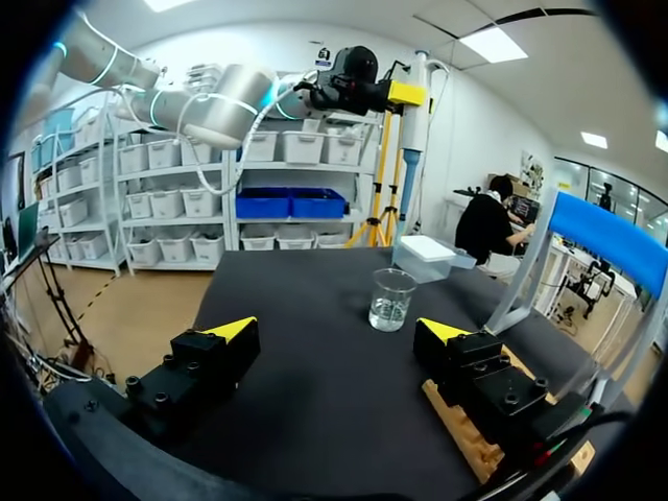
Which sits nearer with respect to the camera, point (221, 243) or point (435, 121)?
point (221, 243)

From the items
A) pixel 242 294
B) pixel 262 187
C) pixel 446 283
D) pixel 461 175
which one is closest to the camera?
pixel 242 294

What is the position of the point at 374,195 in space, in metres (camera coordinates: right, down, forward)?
(0.285, -0.388, 1.725)

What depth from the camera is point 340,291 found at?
41.4cm

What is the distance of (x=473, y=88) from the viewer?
6.930 ft

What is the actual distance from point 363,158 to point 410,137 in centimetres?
198.1

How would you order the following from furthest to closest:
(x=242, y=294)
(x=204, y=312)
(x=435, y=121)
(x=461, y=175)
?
(x=461, y=175)
(x=435, y=121)
(x=242, y=294)
(x=204, y=312)

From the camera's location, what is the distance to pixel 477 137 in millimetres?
2404

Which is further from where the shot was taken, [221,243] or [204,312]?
[221,243]

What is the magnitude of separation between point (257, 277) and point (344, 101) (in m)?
0.361

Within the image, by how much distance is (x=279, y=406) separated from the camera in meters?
0.185

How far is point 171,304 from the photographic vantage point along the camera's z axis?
4.178 feet

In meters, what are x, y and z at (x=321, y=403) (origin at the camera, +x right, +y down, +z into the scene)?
(-0.018, 0.176, 0.196)

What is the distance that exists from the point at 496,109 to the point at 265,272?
3.901 meters

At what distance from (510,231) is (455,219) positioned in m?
1.165

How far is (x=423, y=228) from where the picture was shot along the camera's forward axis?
2.676 meters

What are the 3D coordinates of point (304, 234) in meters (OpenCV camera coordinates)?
(-0.315, -0.090, 2.007)

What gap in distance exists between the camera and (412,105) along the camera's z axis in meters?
0.205

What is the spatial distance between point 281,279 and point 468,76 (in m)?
3.521

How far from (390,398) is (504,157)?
3975 millimetres

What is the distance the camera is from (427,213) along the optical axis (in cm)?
261.5

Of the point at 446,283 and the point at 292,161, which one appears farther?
the point at 292,161

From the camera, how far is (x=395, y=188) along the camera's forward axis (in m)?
1.885
